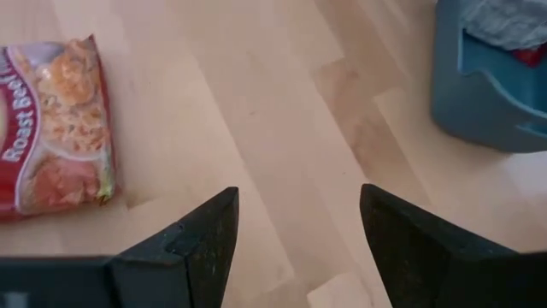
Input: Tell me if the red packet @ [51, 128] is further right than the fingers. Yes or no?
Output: No.
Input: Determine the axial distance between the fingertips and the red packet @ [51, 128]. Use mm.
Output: 76 mm ahead.
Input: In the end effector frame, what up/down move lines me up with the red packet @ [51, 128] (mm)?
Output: A correction of 9 mm up.
